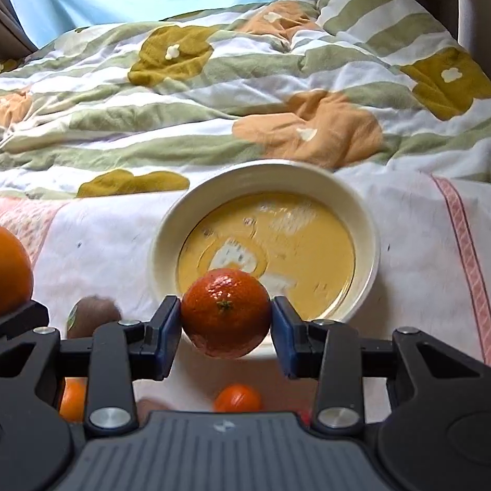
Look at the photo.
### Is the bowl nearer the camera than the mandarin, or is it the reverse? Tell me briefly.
The mandarin is closer to the camera.

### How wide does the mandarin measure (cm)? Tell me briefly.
3.3 centimeters

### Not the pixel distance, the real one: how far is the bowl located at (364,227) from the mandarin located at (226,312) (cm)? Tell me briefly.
About 22.2 centimeters, straight-line.

